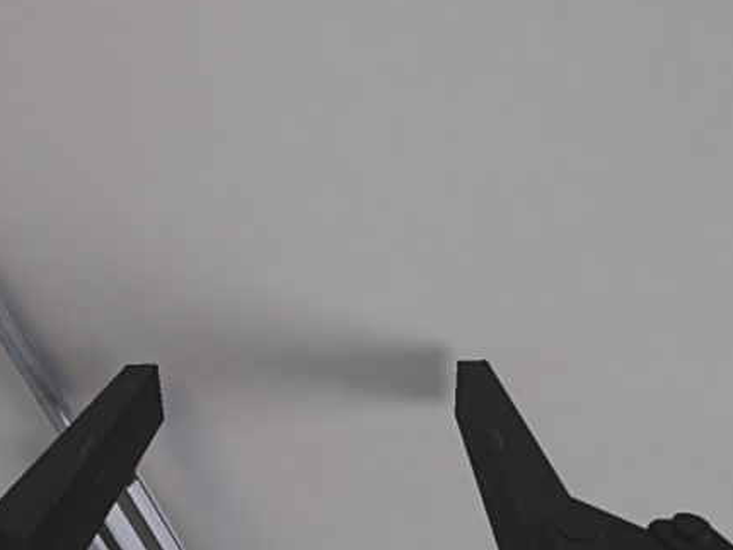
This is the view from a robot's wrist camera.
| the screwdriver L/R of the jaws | Left |
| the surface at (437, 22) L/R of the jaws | Right |
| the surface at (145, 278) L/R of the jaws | Left |
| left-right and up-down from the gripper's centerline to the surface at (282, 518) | Left by 0.9 centimetres and down by 3.9 centimetres |
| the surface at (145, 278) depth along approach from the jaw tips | 1.0 centimetres |
